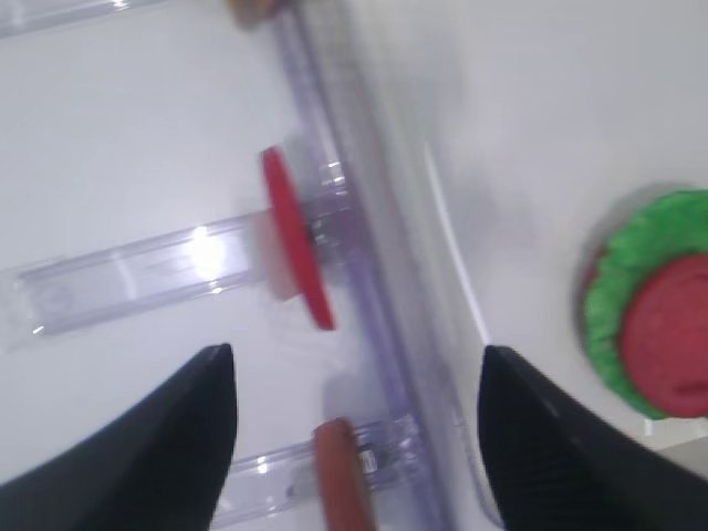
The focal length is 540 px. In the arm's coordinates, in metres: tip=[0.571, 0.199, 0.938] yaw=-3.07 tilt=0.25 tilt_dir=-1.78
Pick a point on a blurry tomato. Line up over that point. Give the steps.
Blurry tomato: at (298, 239)
Going straight down, the gripper lands at: (332, 254)
Gap right in the picture: about -0.016 m
Gap up in the picture: about 0.018 m
Picture right, in the arm's axes = (cos(yaw), sin(yaw)) = (cos(-3.07), sin(-3.07)) = (-0.997, -0.072)
Picture up, in the arm's axes = (-sin(yaw), cos(yaw)) = (0.072, -0.997)
Move = gap right * picture right + gap up * picture up = -0.016 * (-0.997, -0.072) + 0.018 * (0.072, -0.997) = (0.017, -0.017) m
New position = tip + move = (0.571, 0.199) + (0.017, -0.017) = (0.588, 0.182) m
Length of the move = sqrt(0.017^2 + (-0.017)^2) = 0.024 m
Lined up already (within 0.02 m)? 0.024 >= 0.02, so no
